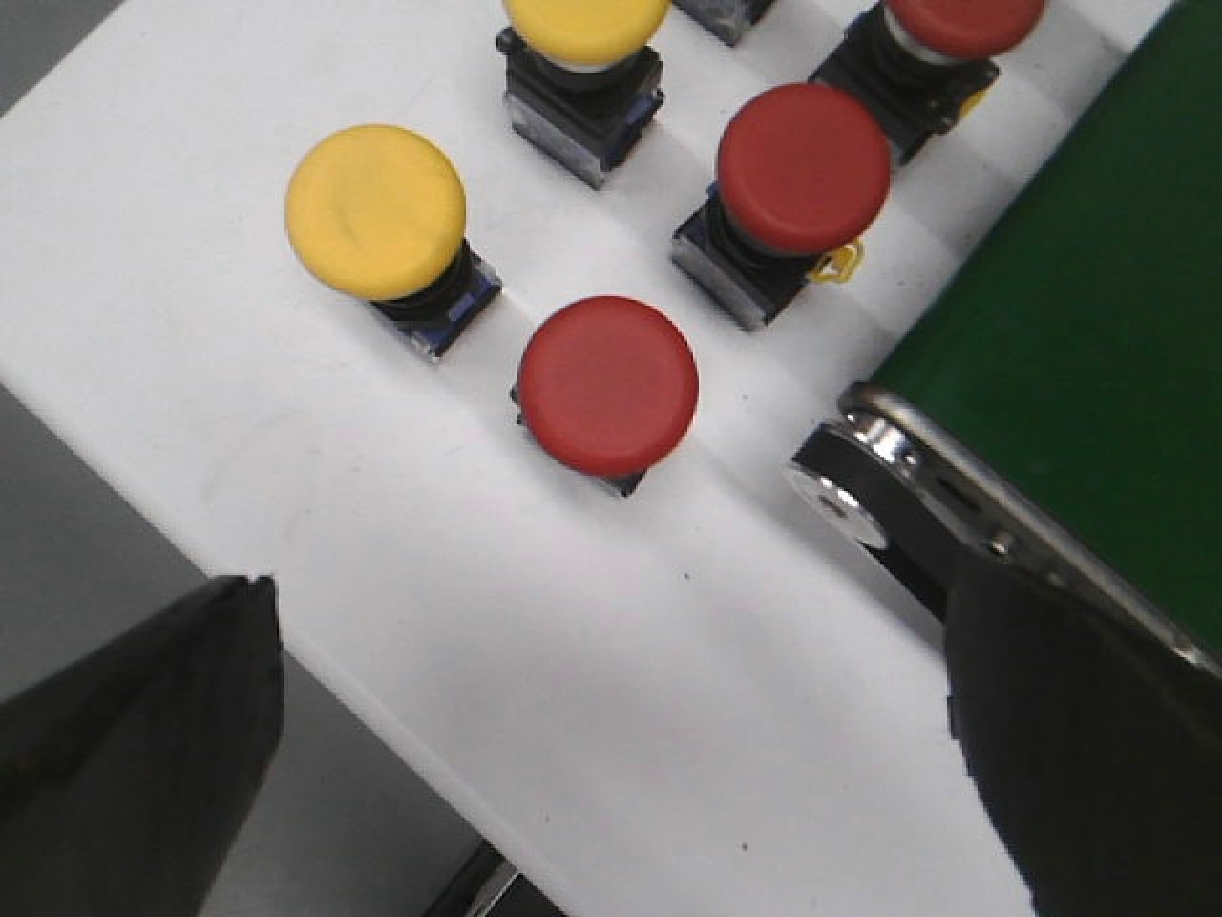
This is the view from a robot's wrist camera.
Would a ruler show the red button near (x=608, y=383) as wider than 2 cm? Yes or no?
Answer:
Yes.
The yellow button near (x=375, y=205) less wide than 8 cm? Yes or no?
Answer:
Yes.
Can you tell how far the yellow button near (x=375, y=205) is from the camera? Use a full sentence.
Answer:
From the lens, the yellow button near (x=375, y=205) is about 19.8 cm away.
